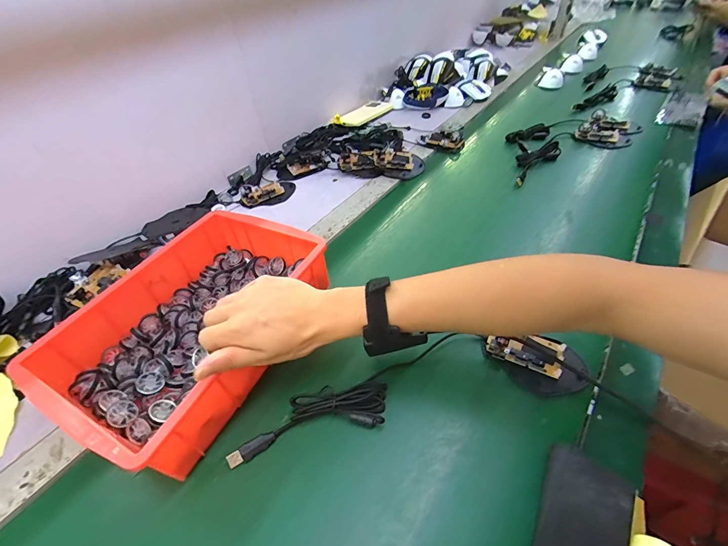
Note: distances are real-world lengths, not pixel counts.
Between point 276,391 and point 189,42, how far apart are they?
1.861 ft

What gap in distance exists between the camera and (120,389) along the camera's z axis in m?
0.362

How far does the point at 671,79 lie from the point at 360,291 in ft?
3.526

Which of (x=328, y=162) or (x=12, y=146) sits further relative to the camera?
(x=328, y=162)

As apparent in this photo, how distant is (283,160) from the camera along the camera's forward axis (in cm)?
74.7

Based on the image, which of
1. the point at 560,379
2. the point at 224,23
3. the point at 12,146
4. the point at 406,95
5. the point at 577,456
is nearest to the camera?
the point at 577,456

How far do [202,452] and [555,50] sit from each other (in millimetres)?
1719

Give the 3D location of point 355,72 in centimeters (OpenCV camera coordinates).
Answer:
(-2.1, -51.0, 87.1)

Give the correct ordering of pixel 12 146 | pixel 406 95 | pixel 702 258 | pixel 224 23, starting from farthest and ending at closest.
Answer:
pixel 406 95
pixel 702 258
pixel 224 23
pixel 12 146

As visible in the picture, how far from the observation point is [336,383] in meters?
0.398

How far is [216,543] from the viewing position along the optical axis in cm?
29.8

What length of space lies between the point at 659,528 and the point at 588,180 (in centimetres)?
80.4

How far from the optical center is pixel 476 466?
325 mm

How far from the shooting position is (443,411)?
0.358 metres

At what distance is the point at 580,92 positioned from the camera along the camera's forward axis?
915 mm

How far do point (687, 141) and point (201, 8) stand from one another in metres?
0.923

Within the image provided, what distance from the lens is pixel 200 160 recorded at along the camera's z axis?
0.643 metres

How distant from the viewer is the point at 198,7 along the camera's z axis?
0.543 m

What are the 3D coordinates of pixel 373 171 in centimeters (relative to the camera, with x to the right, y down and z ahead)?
(1.9, -20.4, 68.8)

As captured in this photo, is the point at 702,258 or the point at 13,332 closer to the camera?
the point at 13,332

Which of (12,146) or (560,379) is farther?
(12,146)

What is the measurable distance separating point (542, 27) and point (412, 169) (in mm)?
1158

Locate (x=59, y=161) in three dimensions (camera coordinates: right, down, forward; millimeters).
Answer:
(-438, -160, 493)
